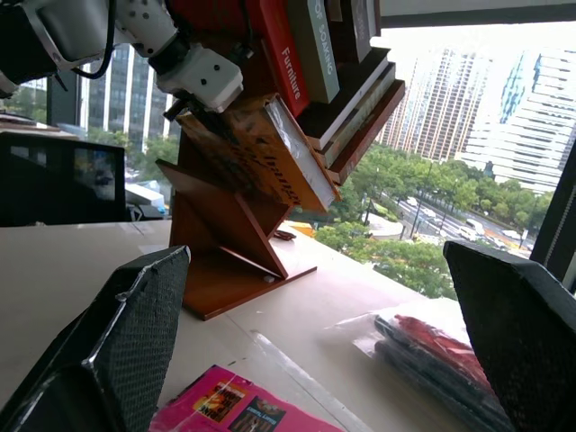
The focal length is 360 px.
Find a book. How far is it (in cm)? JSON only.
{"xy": [307, 13], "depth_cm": 34.4}
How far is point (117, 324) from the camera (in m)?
0.062
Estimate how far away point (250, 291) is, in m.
0.521
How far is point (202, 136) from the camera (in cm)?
48.7
